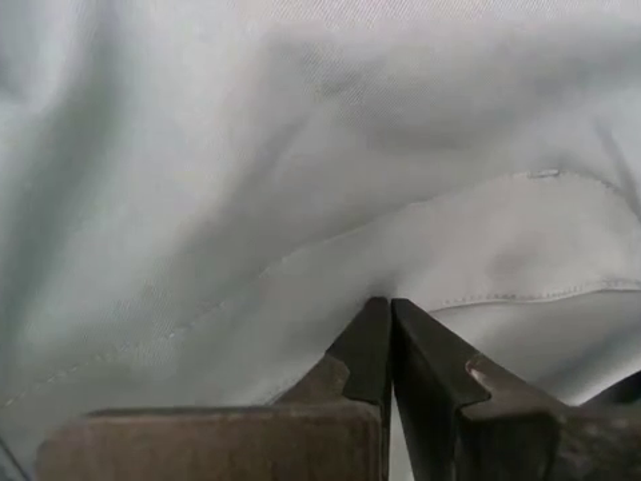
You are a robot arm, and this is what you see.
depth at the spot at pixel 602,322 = 111mm
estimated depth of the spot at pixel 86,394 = 100mm
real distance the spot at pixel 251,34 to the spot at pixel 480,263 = 73mm
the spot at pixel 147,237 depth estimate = 91mm
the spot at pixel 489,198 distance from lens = 104mm
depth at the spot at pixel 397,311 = 94mm
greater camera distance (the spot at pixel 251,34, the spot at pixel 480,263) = the spot at pixel 480,263
